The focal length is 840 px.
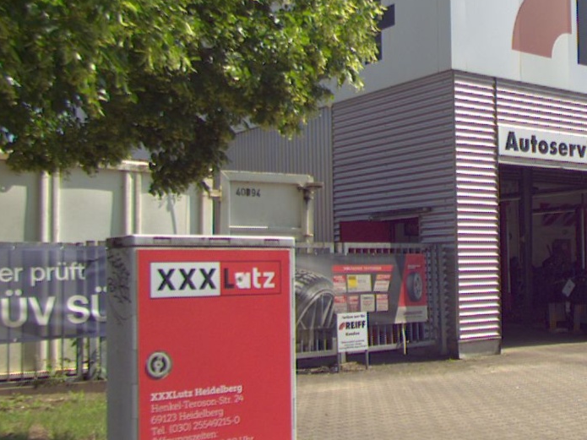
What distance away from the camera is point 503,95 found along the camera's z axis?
1322 cm

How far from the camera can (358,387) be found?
9.51m

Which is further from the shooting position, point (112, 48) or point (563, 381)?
point (563, 381)

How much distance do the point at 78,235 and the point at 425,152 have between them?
5.54 m

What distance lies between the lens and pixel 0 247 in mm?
9445

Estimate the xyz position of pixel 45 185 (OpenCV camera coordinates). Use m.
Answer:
(-2.75, -0.37, 10.10)

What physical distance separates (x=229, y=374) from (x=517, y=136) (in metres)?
5.94

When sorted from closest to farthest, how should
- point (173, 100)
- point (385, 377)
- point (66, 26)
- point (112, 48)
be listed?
1. point (66, 26)
2. point (112, 48)
3. point (173, 100)
4. point (385, 377)

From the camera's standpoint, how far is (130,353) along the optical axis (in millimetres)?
3516

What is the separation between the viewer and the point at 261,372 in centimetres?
1092

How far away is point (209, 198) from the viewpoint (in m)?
11.2

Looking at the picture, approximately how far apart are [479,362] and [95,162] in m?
5.96

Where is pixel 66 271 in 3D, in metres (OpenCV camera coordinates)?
(-2.44, 0.55, 9.74)

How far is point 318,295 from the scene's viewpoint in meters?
11.5

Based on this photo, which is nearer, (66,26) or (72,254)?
(66,26)

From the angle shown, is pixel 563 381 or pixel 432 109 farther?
pixel 432 109

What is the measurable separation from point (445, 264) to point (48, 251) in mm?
5865

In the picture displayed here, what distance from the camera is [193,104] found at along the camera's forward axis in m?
6.37

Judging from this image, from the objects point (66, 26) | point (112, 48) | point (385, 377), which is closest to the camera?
point (66, 26)

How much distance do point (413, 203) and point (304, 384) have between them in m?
4.51

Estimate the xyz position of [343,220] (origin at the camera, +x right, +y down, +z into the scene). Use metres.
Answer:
(0.85, 0.02, 13.89)

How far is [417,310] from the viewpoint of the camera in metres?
12.4

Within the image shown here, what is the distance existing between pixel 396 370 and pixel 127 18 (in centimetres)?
739
